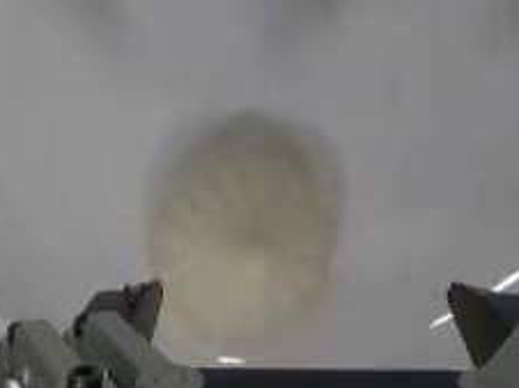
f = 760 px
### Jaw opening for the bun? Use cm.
8.3 cm

